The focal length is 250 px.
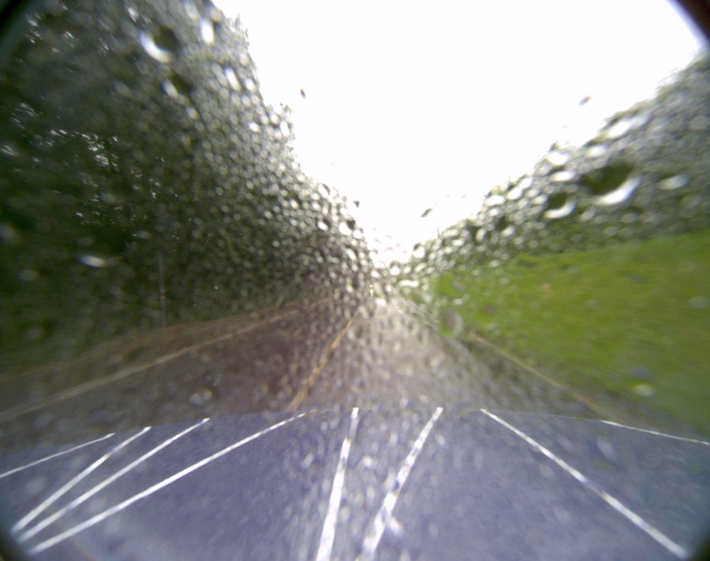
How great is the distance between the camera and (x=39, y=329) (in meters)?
5.43

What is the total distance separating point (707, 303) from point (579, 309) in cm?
168

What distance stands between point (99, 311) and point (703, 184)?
603 inches

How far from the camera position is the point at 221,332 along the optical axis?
8961 mm

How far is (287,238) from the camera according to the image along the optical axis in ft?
37.5

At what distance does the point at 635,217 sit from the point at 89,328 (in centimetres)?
1472

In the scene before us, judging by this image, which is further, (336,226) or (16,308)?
(336,226)

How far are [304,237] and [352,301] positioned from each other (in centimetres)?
799

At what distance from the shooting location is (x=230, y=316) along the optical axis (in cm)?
1226

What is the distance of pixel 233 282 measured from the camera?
1265 cm

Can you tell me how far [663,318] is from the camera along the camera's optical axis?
11.3 feet

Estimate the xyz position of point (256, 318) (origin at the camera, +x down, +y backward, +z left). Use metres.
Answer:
(1.71, -12.09, 4.84)

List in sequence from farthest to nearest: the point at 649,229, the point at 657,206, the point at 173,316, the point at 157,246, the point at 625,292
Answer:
the point at 173,316 → the point at 157,246 → the point at 649,229 → the point at 657,206 → the point at 625,292

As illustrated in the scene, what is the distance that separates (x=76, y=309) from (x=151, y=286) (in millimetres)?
2913

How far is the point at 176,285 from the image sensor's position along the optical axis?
9.75m

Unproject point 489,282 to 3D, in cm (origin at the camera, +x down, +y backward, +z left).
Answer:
(-4, -962, -514)

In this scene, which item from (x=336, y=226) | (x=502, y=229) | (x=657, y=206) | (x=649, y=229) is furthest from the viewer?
(x=336, y=226)

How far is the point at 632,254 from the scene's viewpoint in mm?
5133

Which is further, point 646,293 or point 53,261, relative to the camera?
point 53,261

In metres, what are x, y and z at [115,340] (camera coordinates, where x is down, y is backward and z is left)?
(1.79, -7.78, 7.51)

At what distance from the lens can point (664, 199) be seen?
5764 mm

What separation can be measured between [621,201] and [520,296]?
3.72 meters

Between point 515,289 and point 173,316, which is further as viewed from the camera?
point 173,316
